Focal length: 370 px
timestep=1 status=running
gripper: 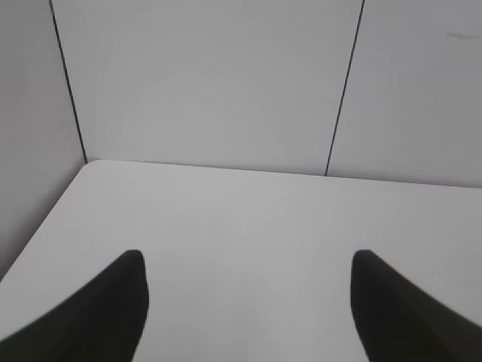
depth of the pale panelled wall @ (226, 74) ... 52.3 cm.
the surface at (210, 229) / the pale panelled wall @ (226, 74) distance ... 21.5 cm.
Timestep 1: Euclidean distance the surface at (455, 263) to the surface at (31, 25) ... 60.3 cm.
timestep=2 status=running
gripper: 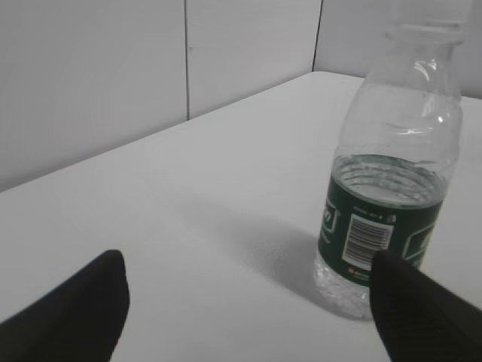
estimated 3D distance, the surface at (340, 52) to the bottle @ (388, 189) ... 65.7 cm.
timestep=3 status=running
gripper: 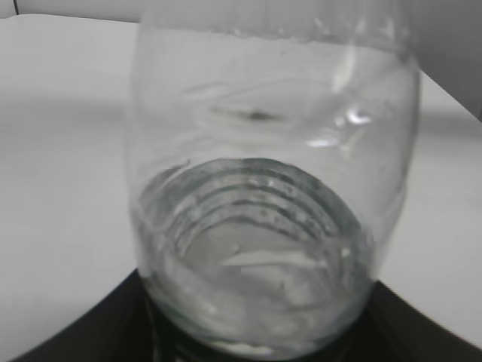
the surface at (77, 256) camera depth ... 17.1 cm.
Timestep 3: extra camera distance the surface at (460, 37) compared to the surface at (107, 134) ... 24.1 cm.
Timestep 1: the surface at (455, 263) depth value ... 46.0 cm.
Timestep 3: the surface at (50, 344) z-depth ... 7.1 cm.
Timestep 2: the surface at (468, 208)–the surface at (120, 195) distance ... 31.1 cm.
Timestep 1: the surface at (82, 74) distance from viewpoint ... 53.4 cm.
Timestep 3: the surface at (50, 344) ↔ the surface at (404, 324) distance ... 7.0 cm.
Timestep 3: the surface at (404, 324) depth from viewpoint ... 7.7 cm.
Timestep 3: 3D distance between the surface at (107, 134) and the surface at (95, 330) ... 21.5 cm.
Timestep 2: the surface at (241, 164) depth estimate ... 38.9 cm.
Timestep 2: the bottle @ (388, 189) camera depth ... 19.9 cm.
